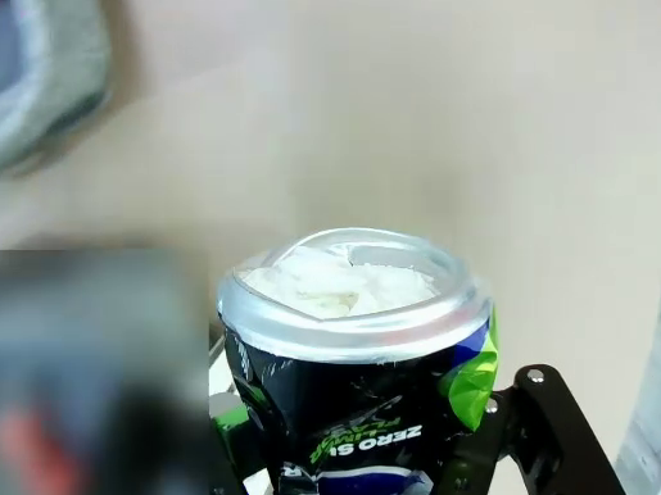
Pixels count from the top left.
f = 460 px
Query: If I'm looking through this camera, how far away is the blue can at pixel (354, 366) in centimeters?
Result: 8.9
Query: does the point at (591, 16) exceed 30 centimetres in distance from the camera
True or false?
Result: false
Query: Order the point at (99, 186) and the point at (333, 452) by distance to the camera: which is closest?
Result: point at (333, 452)
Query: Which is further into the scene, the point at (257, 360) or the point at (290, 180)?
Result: point at (290, 180)
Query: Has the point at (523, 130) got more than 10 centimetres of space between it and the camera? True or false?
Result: true
